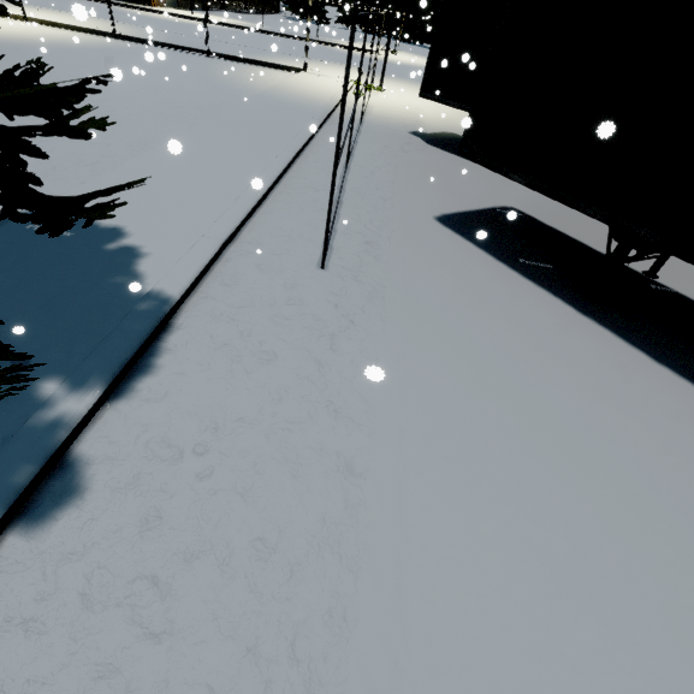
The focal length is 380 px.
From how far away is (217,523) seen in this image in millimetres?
2925

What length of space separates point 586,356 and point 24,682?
6.39 meters

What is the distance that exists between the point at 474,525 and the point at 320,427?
1600 mm

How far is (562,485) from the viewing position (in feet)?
12.5

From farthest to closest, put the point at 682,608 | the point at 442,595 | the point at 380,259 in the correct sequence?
1. the point at 380,259
2. the point at 682,608
3. the point at 442,595

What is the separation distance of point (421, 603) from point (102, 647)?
6.87 ft

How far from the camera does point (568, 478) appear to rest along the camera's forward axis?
12.8 feet

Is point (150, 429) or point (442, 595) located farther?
point (150, 429)

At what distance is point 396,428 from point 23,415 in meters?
3.33

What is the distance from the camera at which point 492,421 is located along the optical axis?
4299 mm

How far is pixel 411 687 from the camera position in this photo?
8.20ft

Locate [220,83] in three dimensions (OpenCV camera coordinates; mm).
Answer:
(-5111, -10663, 15332)

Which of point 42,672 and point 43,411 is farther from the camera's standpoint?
point 43,411

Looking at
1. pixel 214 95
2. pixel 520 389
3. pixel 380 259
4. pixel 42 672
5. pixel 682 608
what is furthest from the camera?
pixel 214 95

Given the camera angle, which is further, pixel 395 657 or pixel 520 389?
pixel 520 389

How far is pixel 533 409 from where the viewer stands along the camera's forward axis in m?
4.53

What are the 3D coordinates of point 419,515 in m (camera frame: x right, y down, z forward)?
(0.62, 1.45, 3.36)

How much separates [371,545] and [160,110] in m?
13.1

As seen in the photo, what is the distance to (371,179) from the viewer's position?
9.31 meters

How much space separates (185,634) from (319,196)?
24.7ft

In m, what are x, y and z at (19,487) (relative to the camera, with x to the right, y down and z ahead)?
(-2.36, 1.02, 2.74)

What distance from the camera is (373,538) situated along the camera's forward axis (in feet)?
10.4

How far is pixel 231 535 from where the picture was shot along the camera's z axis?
2879 mm
